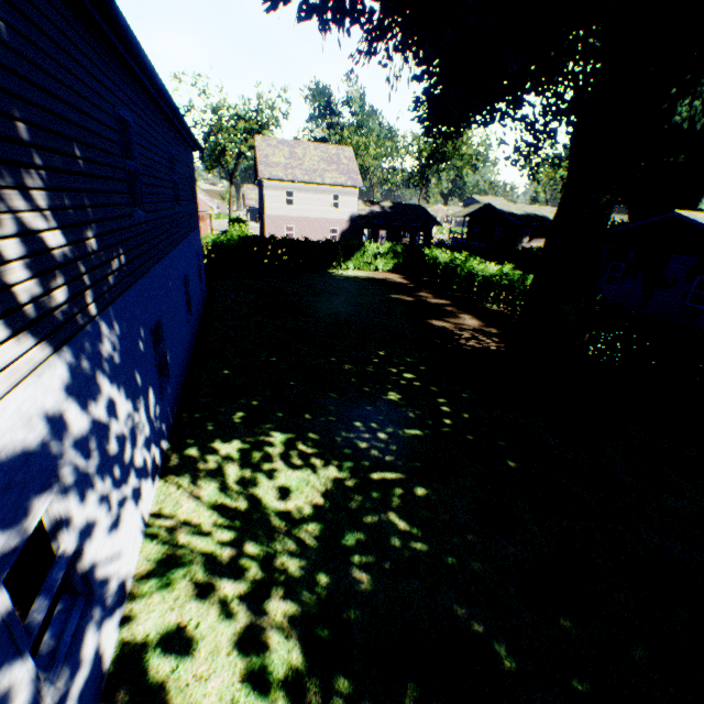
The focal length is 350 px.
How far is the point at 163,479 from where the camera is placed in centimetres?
654

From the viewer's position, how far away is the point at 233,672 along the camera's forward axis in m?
3.94

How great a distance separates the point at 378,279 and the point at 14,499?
24919mm

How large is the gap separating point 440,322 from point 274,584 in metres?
14.1

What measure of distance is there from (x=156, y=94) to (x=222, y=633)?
31.3ft

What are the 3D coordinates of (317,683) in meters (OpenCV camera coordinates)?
(-0.38, 3.67, 3.90)

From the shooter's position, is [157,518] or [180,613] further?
[157,518]

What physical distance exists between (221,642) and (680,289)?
26.4 metres

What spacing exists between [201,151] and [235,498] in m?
16.0

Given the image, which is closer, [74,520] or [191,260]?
[74,520]

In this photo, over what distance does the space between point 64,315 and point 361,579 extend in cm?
490

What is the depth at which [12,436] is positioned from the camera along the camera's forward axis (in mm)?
2510

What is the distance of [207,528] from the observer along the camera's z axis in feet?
18.5

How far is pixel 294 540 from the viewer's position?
18.1 feet

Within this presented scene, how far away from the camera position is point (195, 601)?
4605 millimetres

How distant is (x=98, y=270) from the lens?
4246 millimetres

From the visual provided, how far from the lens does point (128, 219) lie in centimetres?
556

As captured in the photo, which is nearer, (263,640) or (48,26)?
(48,26)

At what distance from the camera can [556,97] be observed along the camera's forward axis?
13672mm

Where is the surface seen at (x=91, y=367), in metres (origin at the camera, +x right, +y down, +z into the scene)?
(-2.88, 0.18, 3.90)

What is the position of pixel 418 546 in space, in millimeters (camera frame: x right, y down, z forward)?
(1056, 3081, 5586)

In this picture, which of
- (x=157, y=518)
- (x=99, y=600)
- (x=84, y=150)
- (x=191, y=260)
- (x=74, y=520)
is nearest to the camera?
(x=74, y=520)

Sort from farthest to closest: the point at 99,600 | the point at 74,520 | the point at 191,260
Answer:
the point at 191,260
the point at 99,600
the point at 74,520
